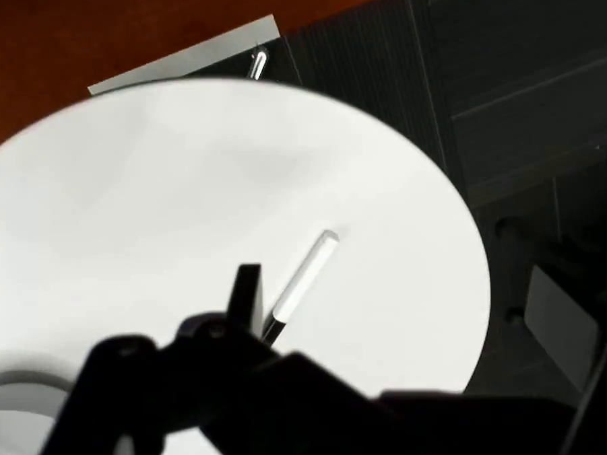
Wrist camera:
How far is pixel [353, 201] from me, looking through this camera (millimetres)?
488
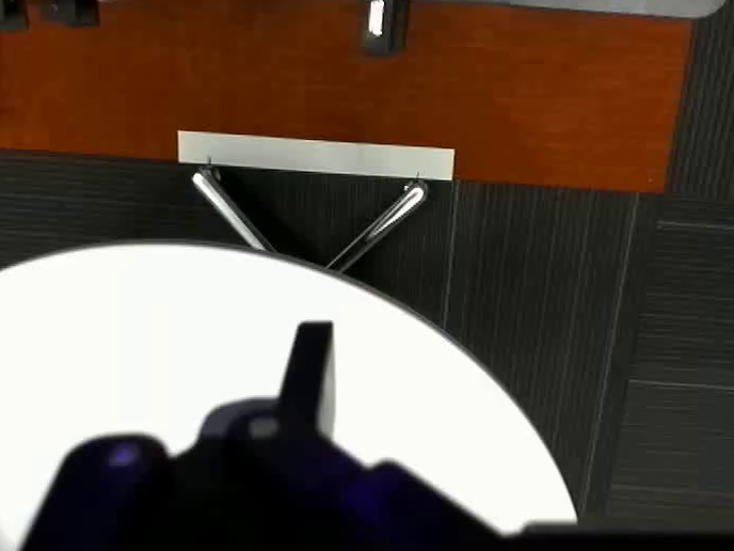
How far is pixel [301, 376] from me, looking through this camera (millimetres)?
134
